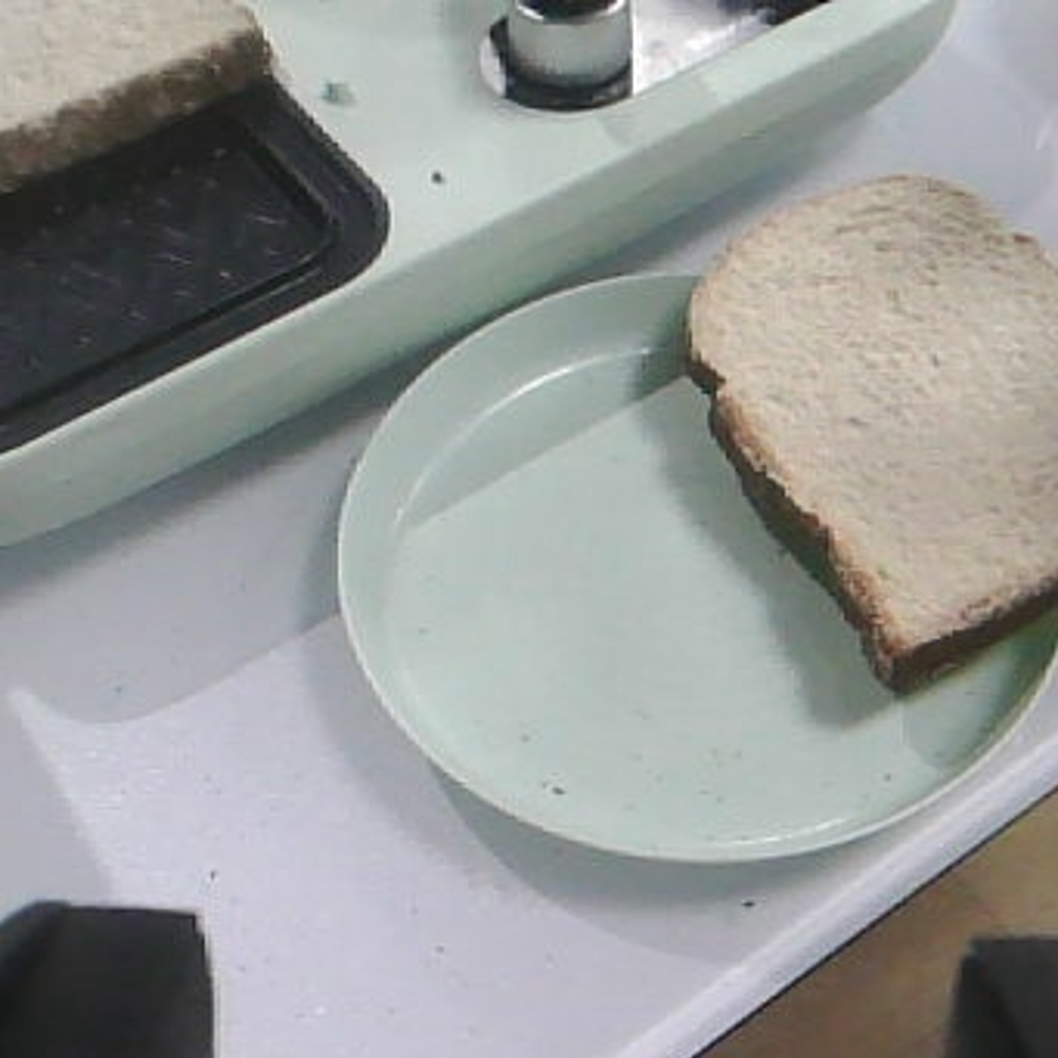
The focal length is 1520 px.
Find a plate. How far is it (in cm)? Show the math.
Pixel: (581, 622)
Endpoints: (410, 387), (900, 817)
Span in the image = sqrt((900 - 410)**2 + (817 - 387)**2) = 652 px
Actual span ~ 17.2 cm
Distance from the camera = focal length * actual span / span in the image = 1520 * 17.2 / 652 = 40.1 cm
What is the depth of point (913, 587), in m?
0.355
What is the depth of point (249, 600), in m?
0.402
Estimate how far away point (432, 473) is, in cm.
41.0
